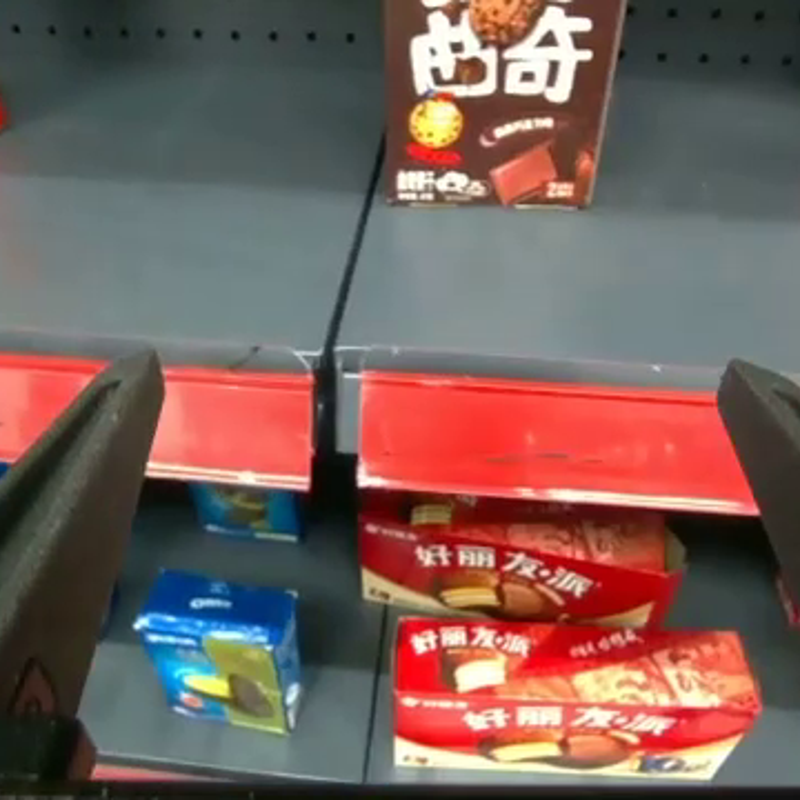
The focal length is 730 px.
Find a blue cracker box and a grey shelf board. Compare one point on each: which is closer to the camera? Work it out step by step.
Blue cracker box: pixel (216, 625), depth ~ 45.1 cm
Grey shelf board: pixel (785, 756), depth ~ 52.5 cm
Compare the depths: 45.1 < 52.5
Answer: blue cracker box
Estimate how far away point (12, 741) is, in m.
0.061
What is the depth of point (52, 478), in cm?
9.4
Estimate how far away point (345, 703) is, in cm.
55.0
